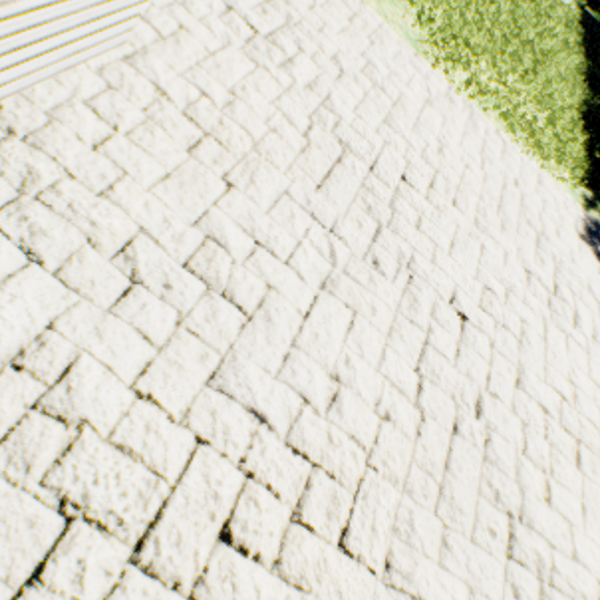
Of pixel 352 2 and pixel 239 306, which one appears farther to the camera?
pixel 352 2

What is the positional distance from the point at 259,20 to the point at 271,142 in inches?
88.4

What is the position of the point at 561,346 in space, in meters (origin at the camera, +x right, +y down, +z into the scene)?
(3.29, 0.58, 7.61)

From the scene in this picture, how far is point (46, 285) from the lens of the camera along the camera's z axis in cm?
430

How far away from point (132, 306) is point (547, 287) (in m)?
5.88

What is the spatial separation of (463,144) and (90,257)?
21.5ft

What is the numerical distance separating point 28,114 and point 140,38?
1.77 m

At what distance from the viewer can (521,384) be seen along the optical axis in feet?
21.8

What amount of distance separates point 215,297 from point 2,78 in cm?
209

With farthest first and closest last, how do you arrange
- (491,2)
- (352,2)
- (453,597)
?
1. (491,2)
2. (352,2)
3. (453,597)

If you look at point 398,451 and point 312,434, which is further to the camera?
point 398,451

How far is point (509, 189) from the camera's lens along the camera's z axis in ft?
30.9

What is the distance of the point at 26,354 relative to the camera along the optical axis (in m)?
3.98

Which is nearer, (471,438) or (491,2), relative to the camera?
(471,438)

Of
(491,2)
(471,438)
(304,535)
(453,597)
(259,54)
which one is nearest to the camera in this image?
(304,535)

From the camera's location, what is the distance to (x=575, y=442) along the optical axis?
21.7 feet

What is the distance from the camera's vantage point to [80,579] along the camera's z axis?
3.48m

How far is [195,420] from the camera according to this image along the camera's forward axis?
433 centimetres

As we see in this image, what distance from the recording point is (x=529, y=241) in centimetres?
880

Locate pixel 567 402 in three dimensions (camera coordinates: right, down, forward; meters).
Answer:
(3.08, 1.17, 6.98)

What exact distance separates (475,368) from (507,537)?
1.69m

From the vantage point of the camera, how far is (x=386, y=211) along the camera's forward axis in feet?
23.1

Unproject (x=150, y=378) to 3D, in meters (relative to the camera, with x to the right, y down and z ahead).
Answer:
(-0.93, 0.50, 4.32)
